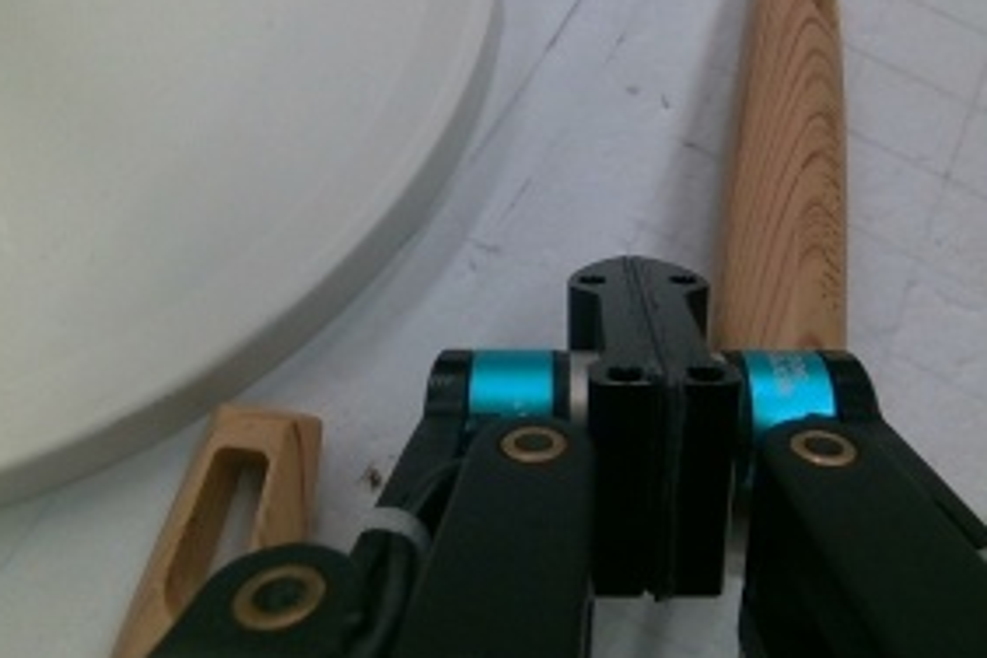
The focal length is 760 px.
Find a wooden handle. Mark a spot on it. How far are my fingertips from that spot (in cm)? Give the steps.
Where the fingertips would meet: pixel (621, 336), depth ~ 11.4 cm
Wooden handle: pixel (782, 278), depth ~ 9.9 cm
Forward = object depth - fingertip depth = 9.9 - 11.4 = -1.5 cm
Right of the fingertips ~ 2.0 cm
Down from the fingertips ~ -0.8 cm
Total distance = sqrt(forward**2 + right**2 + down**2) = sqrt((-1.5)**2 + 2.0**2 + (-0.8)**2) = 2.6 cm
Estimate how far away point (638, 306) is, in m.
0.091
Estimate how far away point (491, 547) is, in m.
0.058
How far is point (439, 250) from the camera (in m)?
0.130
